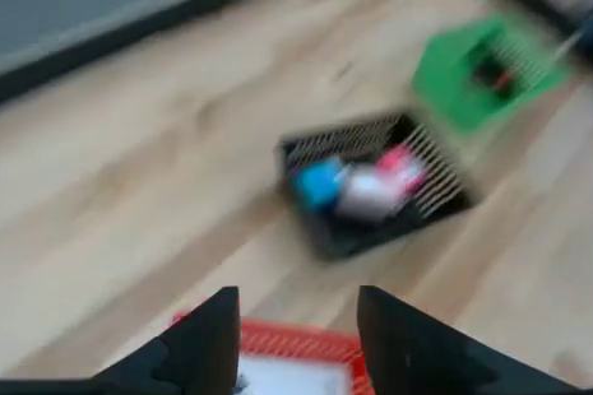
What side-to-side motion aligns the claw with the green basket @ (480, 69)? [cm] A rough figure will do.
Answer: Close to 22 centimetres right.
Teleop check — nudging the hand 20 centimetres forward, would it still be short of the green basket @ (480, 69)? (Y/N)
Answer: Y
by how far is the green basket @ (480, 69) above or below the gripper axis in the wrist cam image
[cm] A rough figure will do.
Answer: 7 centimetres up.
